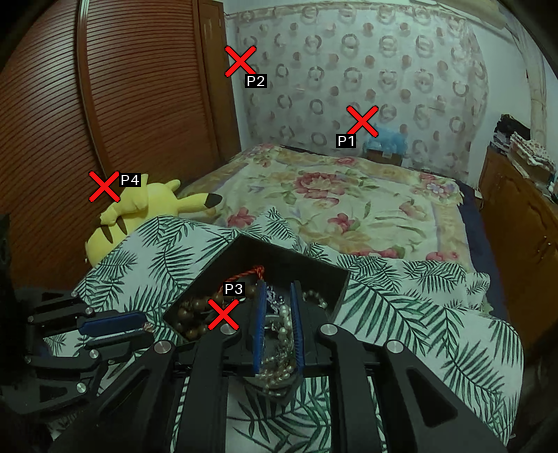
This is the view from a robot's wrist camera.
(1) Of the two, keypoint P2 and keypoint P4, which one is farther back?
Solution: keypoint P2
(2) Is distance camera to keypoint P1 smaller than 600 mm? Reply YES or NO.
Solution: NO
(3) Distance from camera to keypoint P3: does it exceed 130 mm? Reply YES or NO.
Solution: YES
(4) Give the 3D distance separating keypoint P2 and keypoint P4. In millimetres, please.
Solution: 1830 mm
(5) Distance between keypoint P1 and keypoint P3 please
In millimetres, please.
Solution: 1923 mm
